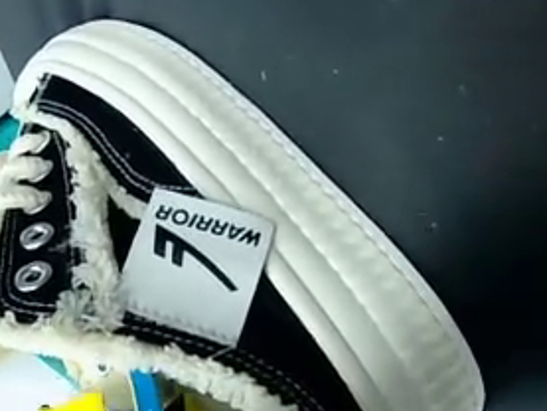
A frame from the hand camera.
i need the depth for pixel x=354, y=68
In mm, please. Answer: 96 mm
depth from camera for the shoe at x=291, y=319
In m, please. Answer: 0.094 m
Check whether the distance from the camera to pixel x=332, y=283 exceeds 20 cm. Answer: No
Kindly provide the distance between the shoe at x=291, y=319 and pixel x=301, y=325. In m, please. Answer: 0.003 m
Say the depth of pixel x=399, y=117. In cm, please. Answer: 9.3 cm
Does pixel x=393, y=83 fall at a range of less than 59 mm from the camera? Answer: No
